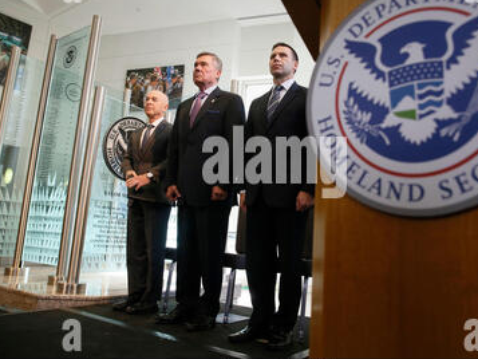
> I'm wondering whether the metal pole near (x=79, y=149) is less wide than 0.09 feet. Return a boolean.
false
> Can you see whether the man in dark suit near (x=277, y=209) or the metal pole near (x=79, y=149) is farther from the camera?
I'd go with the metal pole.
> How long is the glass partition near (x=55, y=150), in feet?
It comes to about 7 feet.
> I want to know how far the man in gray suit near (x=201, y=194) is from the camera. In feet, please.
Approximately 10 feet.
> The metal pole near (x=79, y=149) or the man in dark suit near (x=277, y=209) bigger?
The metal pole is the larger one.
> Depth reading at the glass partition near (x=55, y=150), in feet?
Estimated at 15 feet.
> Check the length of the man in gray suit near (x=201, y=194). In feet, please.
I'd put the man in gray suit near (x=201, y=194) at 6 feet.
